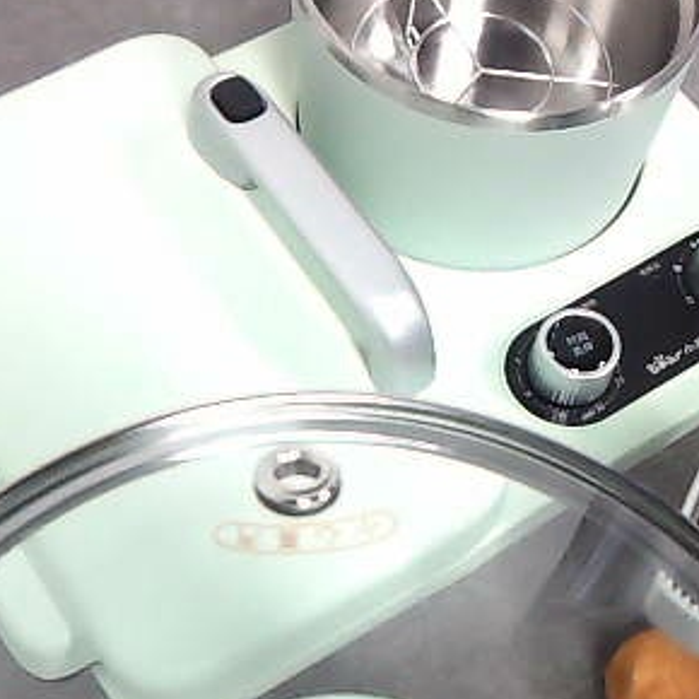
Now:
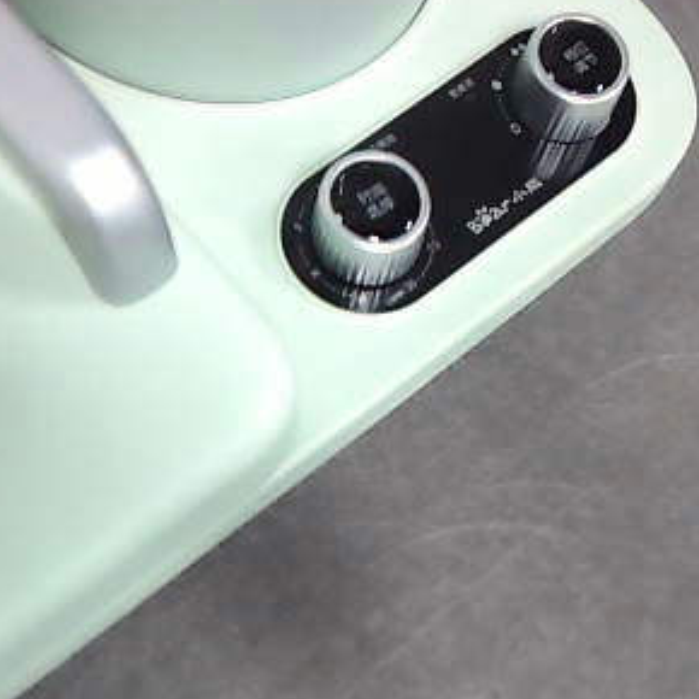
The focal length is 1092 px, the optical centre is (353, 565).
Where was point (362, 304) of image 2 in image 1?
[561, 419]
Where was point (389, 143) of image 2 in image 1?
[592, 304]
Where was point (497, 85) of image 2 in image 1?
[678, 268]
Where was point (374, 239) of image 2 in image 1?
[575, 371]
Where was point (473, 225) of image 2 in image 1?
[652, 367]
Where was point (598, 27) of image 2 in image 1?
out of view
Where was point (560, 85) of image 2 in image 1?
out of view
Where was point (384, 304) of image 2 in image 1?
[578, 420]
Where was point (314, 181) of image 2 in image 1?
[534, 328]
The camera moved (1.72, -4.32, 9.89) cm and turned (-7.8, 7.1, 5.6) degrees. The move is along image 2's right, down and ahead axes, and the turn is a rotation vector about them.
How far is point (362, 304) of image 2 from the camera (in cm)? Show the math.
In image 1: (561, 419)
Lens distortion: small
Without the rotation = (561, 419) rotated by (7.8, -7.1, -5.6) degrees = (405, 254)
Disparity in y = 254 - 304 = -50 px
Pixels from centre = 254 - 565 = -311 px
Depth = (focal length * move down - pixels from centre * move ahead) / disparity = (1092 * (-4.32) - (-311) * 9.89) / (-50) = (-4717.44 - (-3075.79)) / (-50) = -1641.65 / (-50) = 32.8 cm
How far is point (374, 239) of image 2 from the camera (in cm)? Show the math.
In image 1: (575, 371)
Lens distortion: small
Without the rotation = (575, 371) rotated by (7.8, -7.1, -5.6) degrees = (415, 203)
Disparity in x = 415 - 374 = 41 px
Pixels from centre = 415 - 353 = 62 px
Depth = (focal length * move right - pixels from centre * move ahead) / disparity = (1092 * 1.72 - 62 * 9.89) / 41 = (1878.24 - 613.18) / 41 = 1265.06 / 41 = 30.9 cm
